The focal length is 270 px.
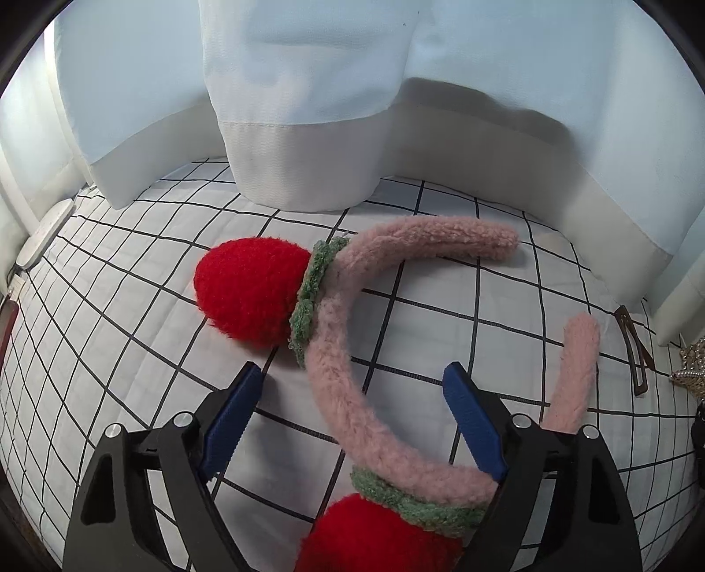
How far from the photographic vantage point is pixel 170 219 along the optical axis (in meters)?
0.185

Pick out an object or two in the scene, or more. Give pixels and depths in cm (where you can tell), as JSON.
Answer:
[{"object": "brown hair clip", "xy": [635, 347]}, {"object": "fuzzy pink headband", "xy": [339, 387], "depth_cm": 8.6}, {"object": "pearl clip", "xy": [692, 369]}]

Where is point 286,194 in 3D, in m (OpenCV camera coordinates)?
(-0.046, -0.069, 0.174)

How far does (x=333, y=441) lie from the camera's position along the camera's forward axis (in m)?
0.103

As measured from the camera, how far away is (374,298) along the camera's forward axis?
14.3 cm

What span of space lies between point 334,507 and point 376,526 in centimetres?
1.7

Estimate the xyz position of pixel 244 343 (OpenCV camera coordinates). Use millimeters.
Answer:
(-55, 25, 128)

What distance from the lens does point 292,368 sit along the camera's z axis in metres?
0.121

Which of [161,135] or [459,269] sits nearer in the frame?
[459,269]

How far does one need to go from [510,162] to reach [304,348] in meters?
0.203

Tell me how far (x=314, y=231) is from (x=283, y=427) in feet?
0.392

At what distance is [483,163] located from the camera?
180 millimetres

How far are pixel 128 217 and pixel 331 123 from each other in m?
0.225

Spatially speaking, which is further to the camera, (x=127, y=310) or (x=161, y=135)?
(x=161, y=135)

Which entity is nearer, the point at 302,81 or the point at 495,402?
the point at 495,402

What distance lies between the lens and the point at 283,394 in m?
0.114

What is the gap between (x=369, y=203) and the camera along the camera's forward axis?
0.190 meters

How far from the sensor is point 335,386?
8.6cm
